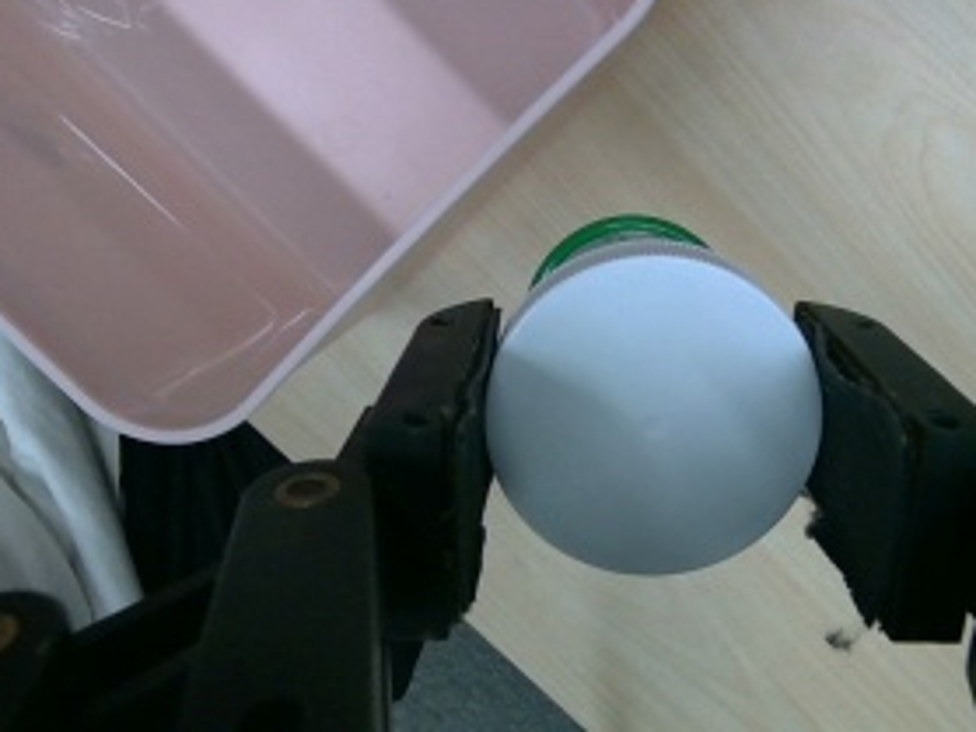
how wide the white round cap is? About 1.5 inches
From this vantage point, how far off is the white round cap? About 3.4 inches
